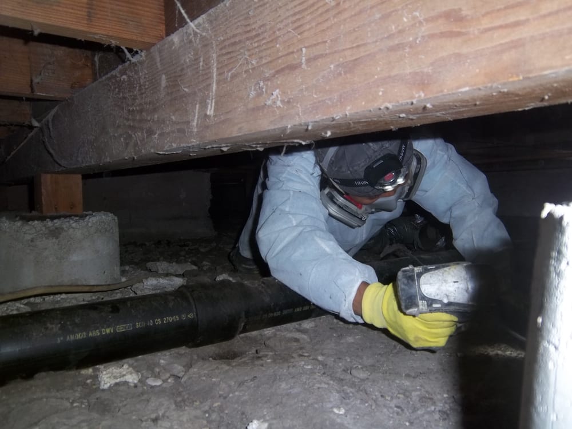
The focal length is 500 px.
Is the handheld power tool @ (444, 288)'s width under 160 millimeters?

Yes

Is the wooden plank @ (58, 194)'s width under 50 millimeters?

No

Distance of the wooden plank @ (58, 194) relative to the yellow work glove @ (402, 322), in millimetres? Reply in plain English.

The 3D distance between the yellow work glove @ (402, 322) and the wooden plank @ (58, 194) comes to 756 millimeters.

